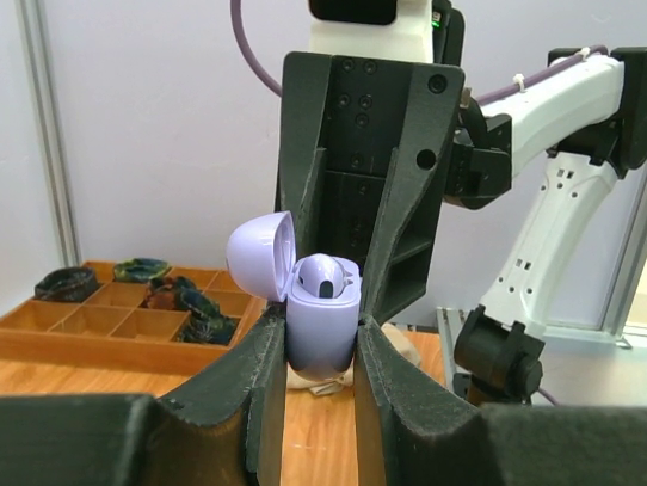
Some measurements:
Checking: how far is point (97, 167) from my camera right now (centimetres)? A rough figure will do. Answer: Around 88 centimetres.
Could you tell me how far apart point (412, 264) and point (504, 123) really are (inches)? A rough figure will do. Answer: Around 7 inches.
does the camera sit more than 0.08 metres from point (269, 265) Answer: Yep.
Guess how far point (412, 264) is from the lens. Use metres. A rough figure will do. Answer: Around 0.22 metres.
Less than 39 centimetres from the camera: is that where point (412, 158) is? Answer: Yep.
